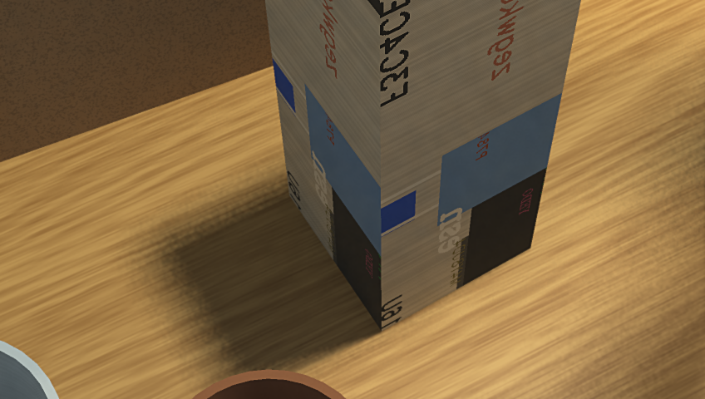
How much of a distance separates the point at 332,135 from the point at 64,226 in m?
0.150

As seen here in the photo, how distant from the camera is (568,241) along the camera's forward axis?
50.1 centimetres

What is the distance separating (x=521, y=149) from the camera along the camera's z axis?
1.395ft

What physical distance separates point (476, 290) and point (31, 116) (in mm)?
193

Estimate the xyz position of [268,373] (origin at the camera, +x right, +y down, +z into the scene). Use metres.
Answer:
(-0.025, 0.053, 0.379)

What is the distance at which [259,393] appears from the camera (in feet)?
1.263

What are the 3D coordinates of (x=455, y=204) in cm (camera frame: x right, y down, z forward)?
(3.5, 0.2, 43.0)

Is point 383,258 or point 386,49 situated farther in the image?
point 383,258

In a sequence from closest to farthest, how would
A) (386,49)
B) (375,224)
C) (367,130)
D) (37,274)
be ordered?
(386,49) → (367,130) → (375,224) → (37,274)

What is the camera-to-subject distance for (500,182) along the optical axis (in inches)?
17.19

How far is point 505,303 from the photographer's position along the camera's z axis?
1.597ft

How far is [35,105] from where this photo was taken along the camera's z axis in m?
0.507

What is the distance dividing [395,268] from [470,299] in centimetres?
5.6

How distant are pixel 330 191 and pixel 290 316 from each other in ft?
0.203

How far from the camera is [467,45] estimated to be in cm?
35.5

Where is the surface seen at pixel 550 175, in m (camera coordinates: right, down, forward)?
(0.082, -0.010, 0.517)

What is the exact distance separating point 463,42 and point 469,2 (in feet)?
0.056

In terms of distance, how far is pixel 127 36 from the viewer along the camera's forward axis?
0.496 m

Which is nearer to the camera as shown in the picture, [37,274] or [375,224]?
[375,224]

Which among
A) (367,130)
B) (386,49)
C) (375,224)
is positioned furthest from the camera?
(375,224)

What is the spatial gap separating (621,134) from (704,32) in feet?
0.224

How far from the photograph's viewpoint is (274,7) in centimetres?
40.4

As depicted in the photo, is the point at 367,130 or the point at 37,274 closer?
the point at 367,130
